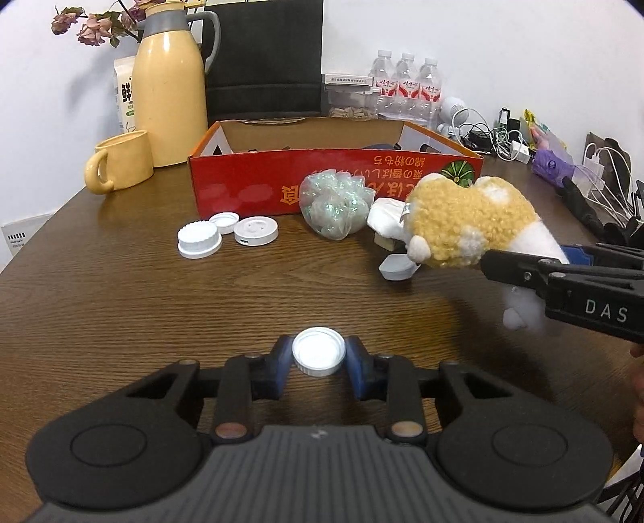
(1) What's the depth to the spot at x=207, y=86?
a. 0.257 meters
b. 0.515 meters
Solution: b. 0.515 meters
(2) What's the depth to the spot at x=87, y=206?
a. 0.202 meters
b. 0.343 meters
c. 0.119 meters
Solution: b. 0.343 meters
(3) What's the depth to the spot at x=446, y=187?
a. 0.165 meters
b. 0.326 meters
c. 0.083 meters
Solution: a. 0.165 meters
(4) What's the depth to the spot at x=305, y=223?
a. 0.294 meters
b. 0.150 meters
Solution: a. 0.294 meters
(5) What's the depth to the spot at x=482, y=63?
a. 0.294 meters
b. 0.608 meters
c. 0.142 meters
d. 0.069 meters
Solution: b. 0.608 meters
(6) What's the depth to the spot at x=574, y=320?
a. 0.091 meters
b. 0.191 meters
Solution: a. 0.091 meters
